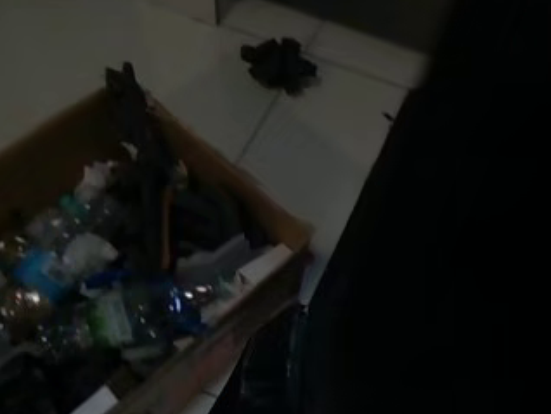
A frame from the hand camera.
The z-distance from the camera to point 297,78 is 94.1 centimeters.
The camera sees point 78,236 at a depth of 72.5 centimeters.
Point 357,45 lies at roughly 100.7 centimeters from the camera.
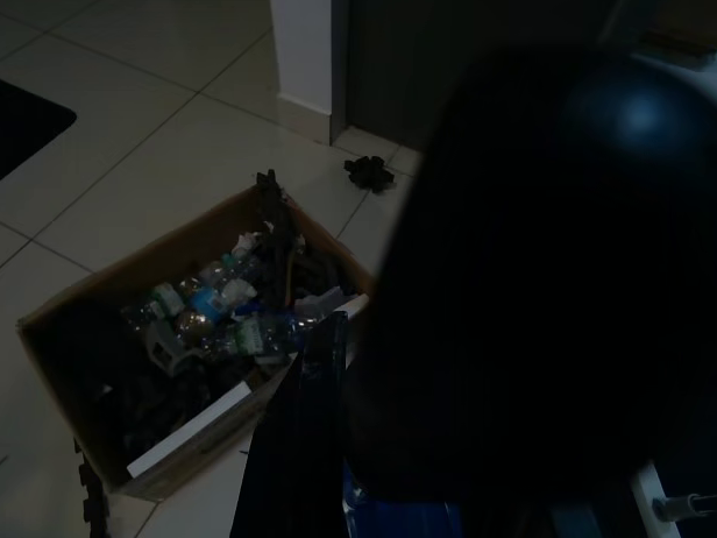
The z-distance from the camera to point 319,302 is 67.6 centimeters.
The camera sees point 54,175 at a depth of 94.4 centimeters.
Point 363,72 lies at roughly 93.4 centimeters from the camera.
